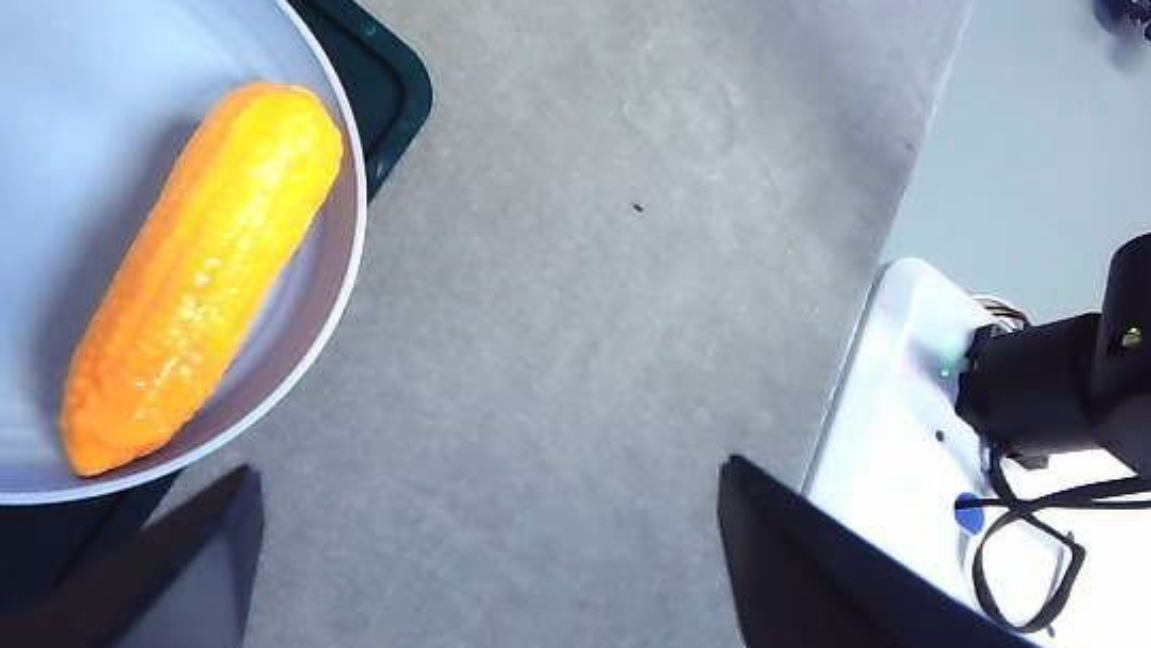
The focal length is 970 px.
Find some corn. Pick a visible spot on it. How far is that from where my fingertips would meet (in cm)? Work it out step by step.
Where the fingertips would meet: at (501, 487), depth ≈ 12.3 cm
Corn: at (203, 278), depth ≈ 29.2 cm
Ahead = object depth - fingertip depth = 29.2 - 12.3 = 16.9 cm
Right of the fingertips ≈ -8.8 cm
Down from the fingertips ≈ -2.3 cm
Distance = √(ahead² + right² + down²) = √(16.9² + (-8.8)² + (-2.3)²) = 19.2 cm
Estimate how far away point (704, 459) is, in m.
0.410
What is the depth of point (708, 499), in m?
0.406
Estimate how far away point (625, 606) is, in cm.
37.5
